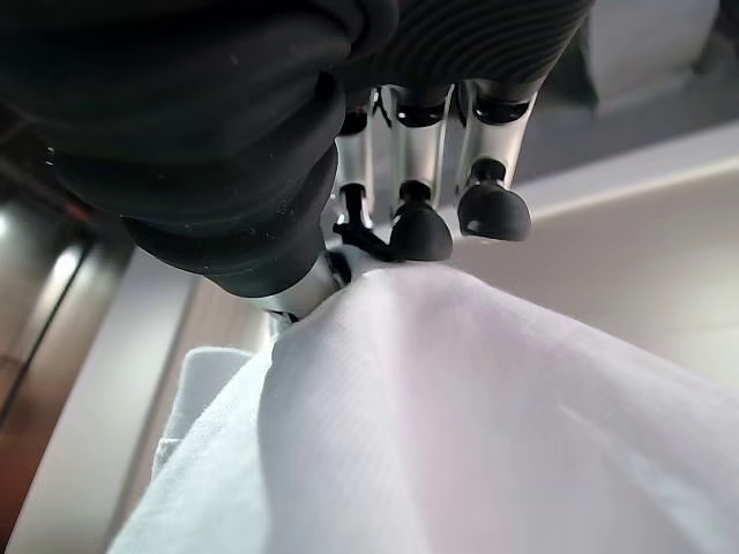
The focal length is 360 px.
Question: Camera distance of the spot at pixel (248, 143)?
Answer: around 0.057 metres

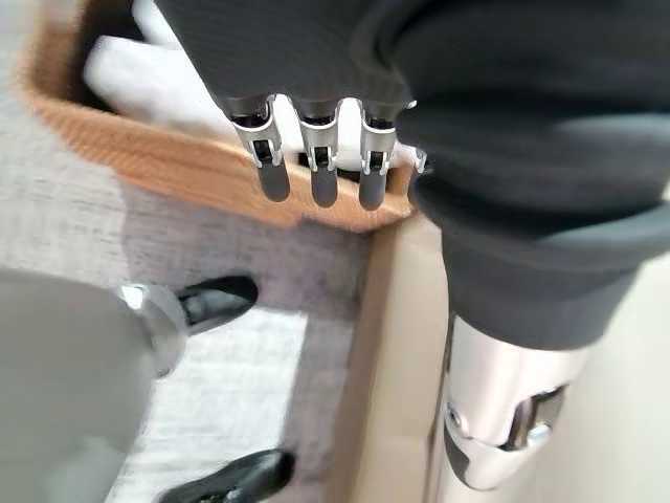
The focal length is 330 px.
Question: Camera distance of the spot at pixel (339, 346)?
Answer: around 0.604 metres

